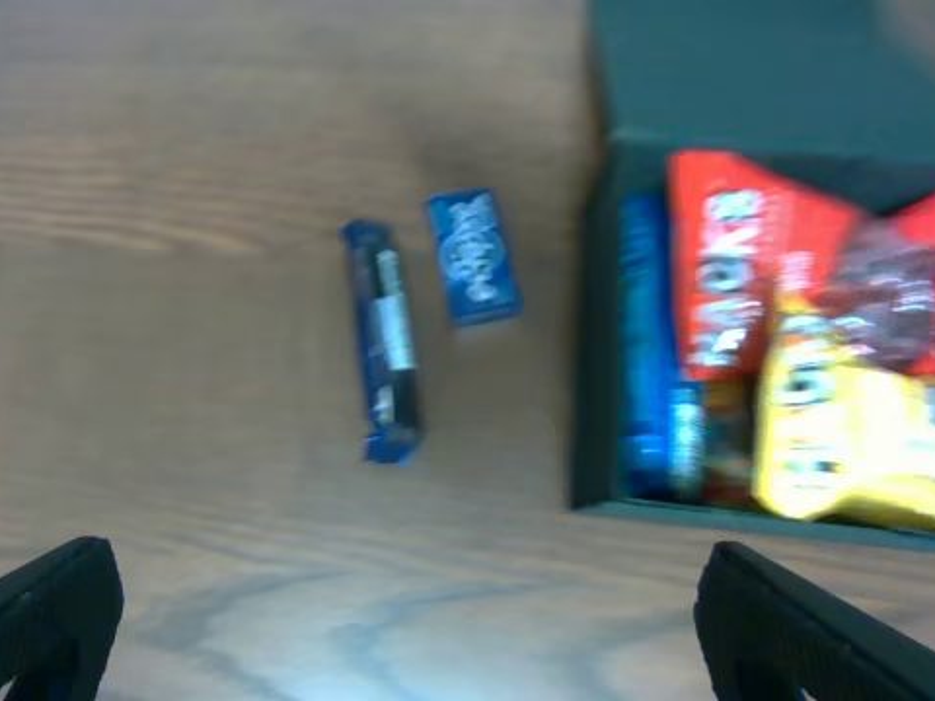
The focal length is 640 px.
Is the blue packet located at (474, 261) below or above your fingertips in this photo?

The blue packet located at (474, 261) appears above the fingertips in the photo.

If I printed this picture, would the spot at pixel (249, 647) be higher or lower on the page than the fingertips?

In the picture, the spot at pixel (249, 647) appears lower than the fingertips.

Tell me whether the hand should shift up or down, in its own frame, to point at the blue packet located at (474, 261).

Shift down.

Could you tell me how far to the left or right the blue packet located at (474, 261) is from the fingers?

My estimate is 0.04 m right.

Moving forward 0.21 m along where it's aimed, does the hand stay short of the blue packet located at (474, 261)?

Yep

